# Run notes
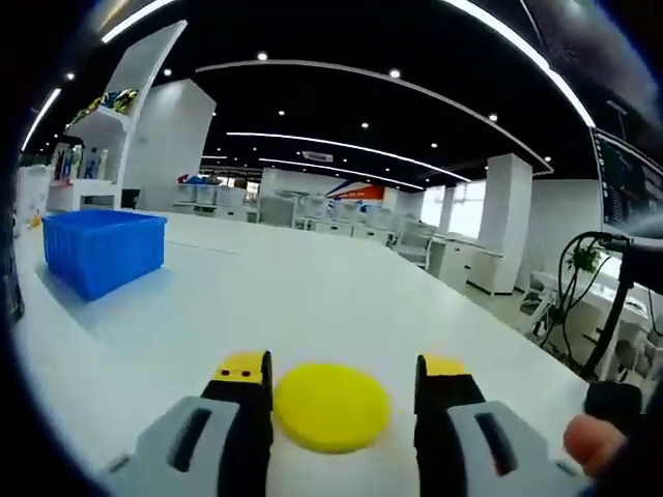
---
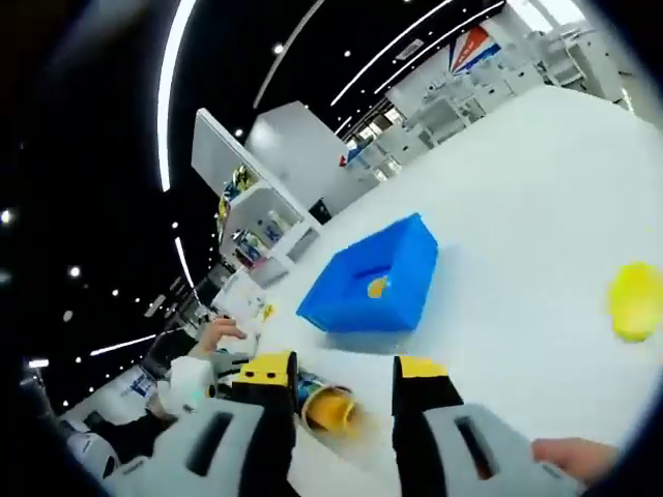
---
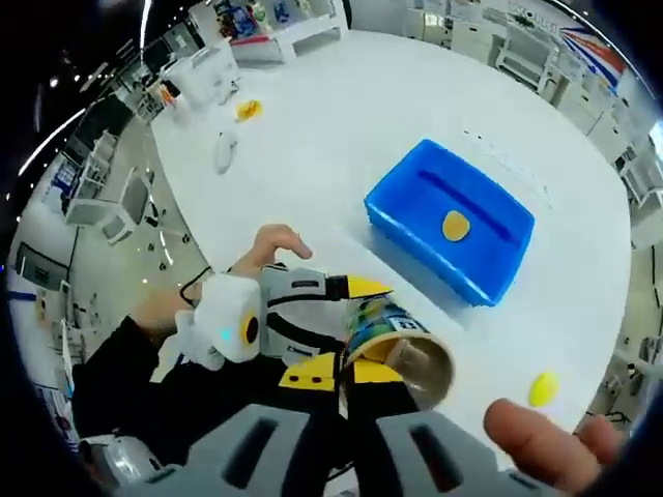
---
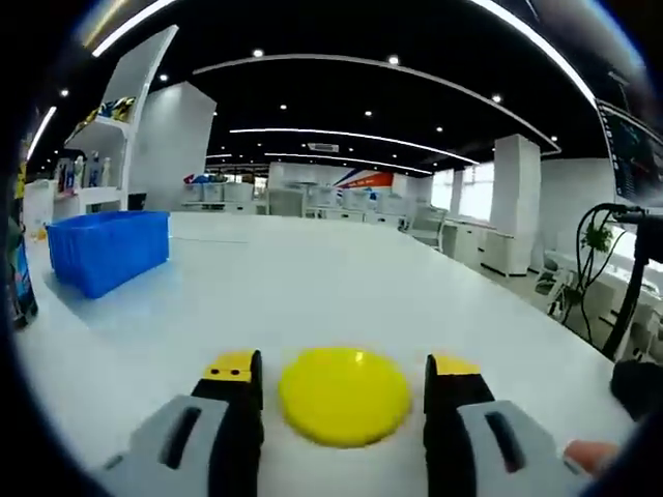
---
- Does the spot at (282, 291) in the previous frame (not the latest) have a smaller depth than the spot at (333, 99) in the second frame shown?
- Yes.
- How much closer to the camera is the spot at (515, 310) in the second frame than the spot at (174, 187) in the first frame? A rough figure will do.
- 7 feet.
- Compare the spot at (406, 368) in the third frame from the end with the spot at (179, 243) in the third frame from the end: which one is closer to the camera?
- The spot at (406, 368) in the third frame from the end.
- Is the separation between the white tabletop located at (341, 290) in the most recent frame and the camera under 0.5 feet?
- No.
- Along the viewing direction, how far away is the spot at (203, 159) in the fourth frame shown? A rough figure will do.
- 9 feet.
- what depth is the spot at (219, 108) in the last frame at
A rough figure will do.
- 11 feet.
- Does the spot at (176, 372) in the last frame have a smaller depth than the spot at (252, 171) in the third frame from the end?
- Yes.
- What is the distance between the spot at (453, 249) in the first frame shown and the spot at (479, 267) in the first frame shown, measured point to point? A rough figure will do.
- 5 feet.
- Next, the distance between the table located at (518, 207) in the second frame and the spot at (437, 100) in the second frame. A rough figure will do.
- 7 feet.
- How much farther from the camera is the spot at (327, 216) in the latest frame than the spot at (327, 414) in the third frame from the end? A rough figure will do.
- 7 feet.
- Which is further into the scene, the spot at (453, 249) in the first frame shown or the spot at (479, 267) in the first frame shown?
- The spot at (479, 267) in the first frame shown.
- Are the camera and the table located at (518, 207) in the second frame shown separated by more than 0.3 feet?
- Yes.
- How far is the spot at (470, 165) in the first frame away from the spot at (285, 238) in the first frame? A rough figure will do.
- 17 feet.
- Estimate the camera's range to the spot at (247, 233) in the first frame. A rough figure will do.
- 2 feet.
